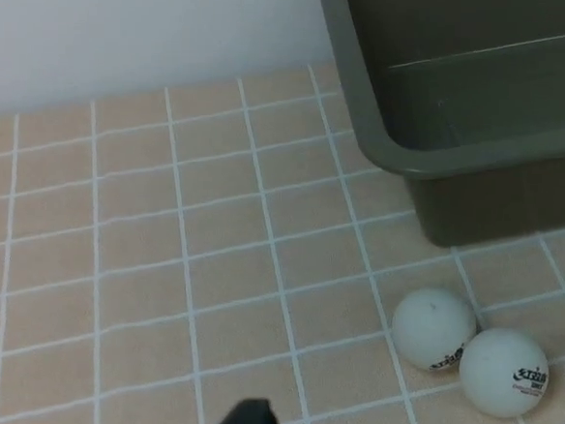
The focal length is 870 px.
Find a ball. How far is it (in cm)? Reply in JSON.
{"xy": [503, 365], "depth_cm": 37.8}
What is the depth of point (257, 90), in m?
0.576
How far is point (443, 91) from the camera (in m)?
0.563
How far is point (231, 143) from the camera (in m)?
0.542
